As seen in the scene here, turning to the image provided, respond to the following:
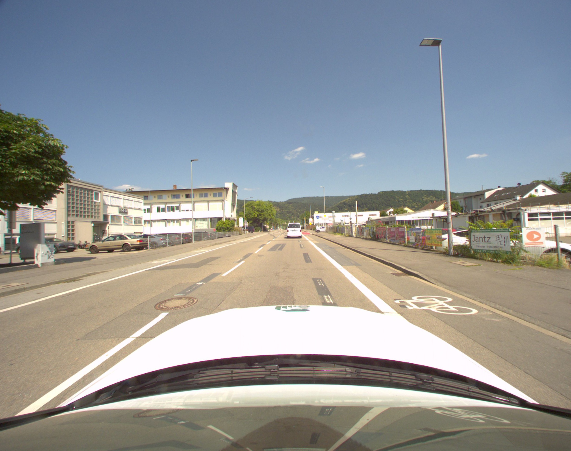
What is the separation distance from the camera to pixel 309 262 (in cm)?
899

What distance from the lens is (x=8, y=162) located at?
808 cm

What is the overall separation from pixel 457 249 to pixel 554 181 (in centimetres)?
10258

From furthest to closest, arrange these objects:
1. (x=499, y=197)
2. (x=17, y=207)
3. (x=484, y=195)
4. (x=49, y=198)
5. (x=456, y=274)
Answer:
(x=484, y=195)
(x=499, y=197)
(x=49, y=198)
(x=17, y=207)
(x=456, y=274)

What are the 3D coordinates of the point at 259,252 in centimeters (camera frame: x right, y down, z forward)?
(-180, 170, 1289)

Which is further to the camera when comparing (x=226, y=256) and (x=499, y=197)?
(x=499, y=197)

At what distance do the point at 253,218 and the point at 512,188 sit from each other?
86127 mm

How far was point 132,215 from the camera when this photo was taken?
39255 mm

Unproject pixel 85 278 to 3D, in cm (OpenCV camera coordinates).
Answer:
(-772, 201, 807)

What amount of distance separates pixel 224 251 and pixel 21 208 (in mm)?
9302

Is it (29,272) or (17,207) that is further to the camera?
(17,207)

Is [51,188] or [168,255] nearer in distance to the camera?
[51,188]

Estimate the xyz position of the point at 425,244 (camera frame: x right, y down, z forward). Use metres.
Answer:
(7.02, 1.06, 11.02)

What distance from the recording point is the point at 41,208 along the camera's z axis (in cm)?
1021

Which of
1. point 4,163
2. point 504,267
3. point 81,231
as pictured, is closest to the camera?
point 504,267

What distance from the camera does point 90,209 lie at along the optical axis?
30.0 meters

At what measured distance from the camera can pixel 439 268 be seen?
6.76m

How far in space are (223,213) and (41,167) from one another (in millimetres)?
41796

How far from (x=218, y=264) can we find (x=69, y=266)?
709cm

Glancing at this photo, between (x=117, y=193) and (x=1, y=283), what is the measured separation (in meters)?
35.9

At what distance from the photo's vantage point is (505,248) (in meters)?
7.69

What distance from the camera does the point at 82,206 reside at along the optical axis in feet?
95.0

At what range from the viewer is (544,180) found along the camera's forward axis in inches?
2849
